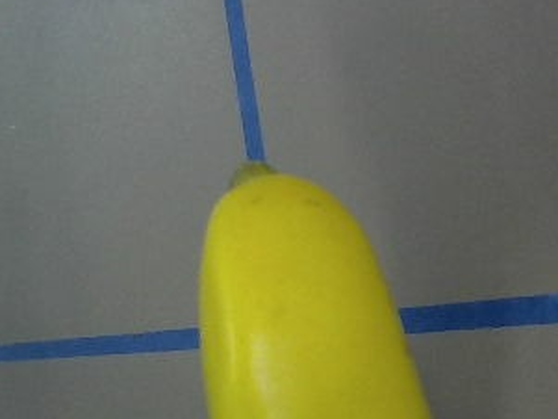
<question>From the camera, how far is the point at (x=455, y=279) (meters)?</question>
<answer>0.313 meters</answer>
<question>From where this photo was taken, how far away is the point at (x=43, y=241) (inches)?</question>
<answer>18.7 inches</answer>
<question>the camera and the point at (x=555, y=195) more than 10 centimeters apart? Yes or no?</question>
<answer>yes</answer>
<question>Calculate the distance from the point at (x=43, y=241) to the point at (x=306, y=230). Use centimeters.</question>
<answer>34.5 centimeters</answer>
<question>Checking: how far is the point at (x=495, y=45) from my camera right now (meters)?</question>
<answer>0.301 meters</answer>
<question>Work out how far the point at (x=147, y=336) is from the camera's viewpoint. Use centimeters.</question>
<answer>42.2 centimeters</answer>
